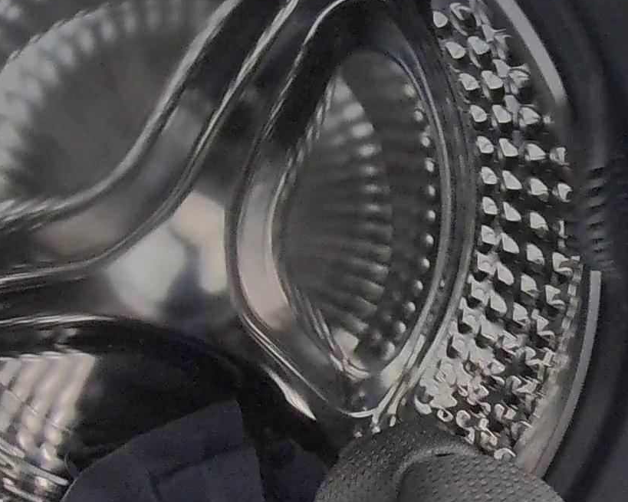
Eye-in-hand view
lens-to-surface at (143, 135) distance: 10 inches
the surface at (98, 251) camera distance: 10 inches
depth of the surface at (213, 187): 11 inches
